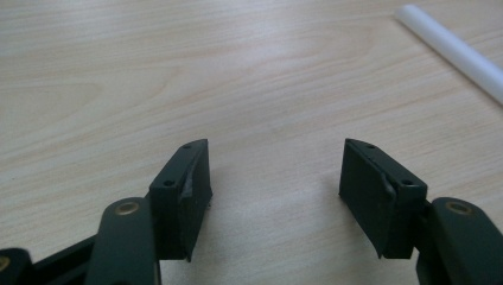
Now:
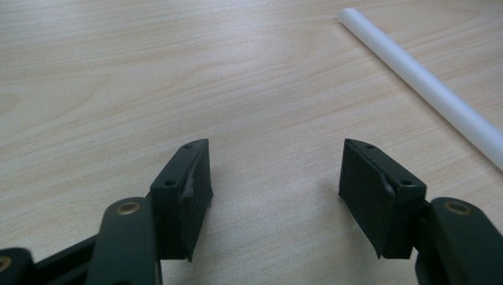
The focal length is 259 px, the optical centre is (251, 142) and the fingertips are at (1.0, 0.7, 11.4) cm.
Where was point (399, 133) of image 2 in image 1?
[452, 135]
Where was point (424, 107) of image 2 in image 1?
[488, 106]
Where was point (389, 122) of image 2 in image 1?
[442, 124]
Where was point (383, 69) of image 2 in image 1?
[445, 66]
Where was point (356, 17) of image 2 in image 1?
[415, 13]
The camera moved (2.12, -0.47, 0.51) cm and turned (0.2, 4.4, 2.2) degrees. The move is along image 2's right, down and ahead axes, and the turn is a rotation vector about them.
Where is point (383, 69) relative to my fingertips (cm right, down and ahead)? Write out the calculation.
Same point in image 1: (445, 66)
Lens distortion: small
Without the rotation = (445, 66) rotated by (-0.2, -4.4, -2.2) degrees = (413, 64)
Parallax in x = 413 − 383 = 30 px
Pixels from centre = 413 − 251 = 162 px
Depth = (focal length × move right − pixels from centre × move ahead) / parallax = (259 × 2.12 − 162 × 0.51) / 30 = (549.08 − 82.62) / 30 = 466.46 / 30 = 15.5 cm
Right of the camera = (x − centre x) × depth / focal length = (383 − 251) × 15.5 / 259 = 7.9 cm
Down from the camera = (y − centre y) × depth / focal length = (69 − 142) × 15.5 / 259 = -4.4 cm
From the fingertips = (right, down, depth) − fingertips = (7.9, -4.4, 15.5) − (1.0, 0.7, 11.4) = (6.9, -5.1, 4.1) cm
Between the fingers? no
